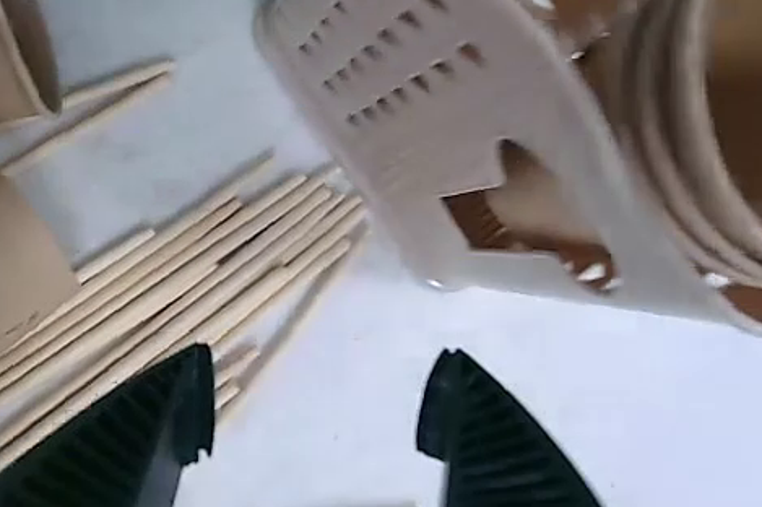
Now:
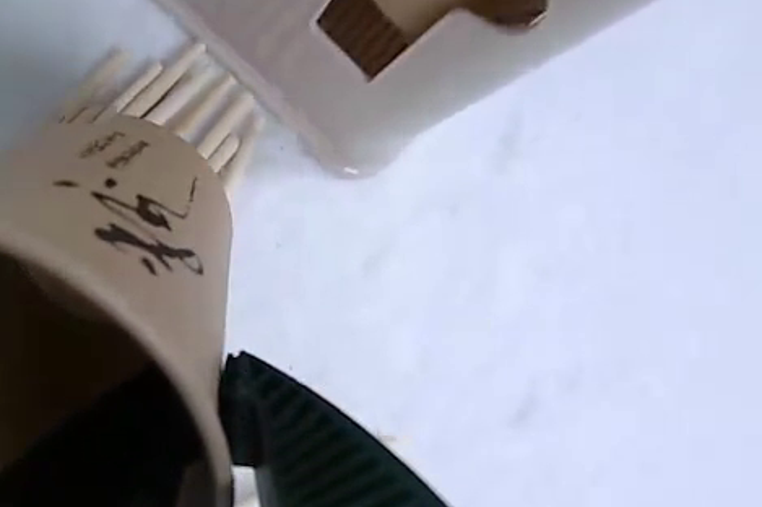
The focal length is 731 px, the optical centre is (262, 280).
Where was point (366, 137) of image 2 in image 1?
[456, 273]
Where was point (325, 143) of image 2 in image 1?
[421, 261]
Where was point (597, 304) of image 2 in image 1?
[618, 430]
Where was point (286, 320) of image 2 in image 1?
[358, 396]
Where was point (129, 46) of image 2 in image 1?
[279, 153]
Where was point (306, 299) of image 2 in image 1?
[377, 382]
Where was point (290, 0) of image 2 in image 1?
[421, 176]
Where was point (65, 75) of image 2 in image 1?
[226, 170]
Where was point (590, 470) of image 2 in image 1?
out of view
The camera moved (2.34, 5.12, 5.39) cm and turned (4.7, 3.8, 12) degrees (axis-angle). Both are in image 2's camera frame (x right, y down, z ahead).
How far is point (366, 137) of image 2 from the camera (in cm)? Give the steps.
In image 1: (456, 273)
Lens distortion: small
With the camera's turn undone = (456, 273) rotated by (-4.7, -3.8, -12) degrees = (406, 298)
Parallax in y = 298 - 137 = 161 px
Pixels from centre = 298 - 280 = 18 px
Depth = (focal length · move down - pixels from centre · move ahead) / parallax = (731 · 5.12 - 18 · 5.39) / 161 = (3742.72 - 97.02) / 161 = 3645.7 / 161 = 22.6 cm
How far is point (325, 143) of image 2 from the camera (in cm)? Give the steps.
In image 1: (421, 261)
Lens distortion: small
With the camera's turn undone = (421, 261) rotated by (-4.7, -3.8, -12) degrees = (370, 293)
Parallax in y = 293 - 143 = 150 px
Pixels from centre = 293 - 280 = 13 px
Depth = (focal length · move down - pixels from centre · move ahead) / parallax = (731 · 5.12 - 13 · 5.39) / 150 = (3742.72 - 70.07) / 150 = 3672.65 / 150 = 24.5 cm
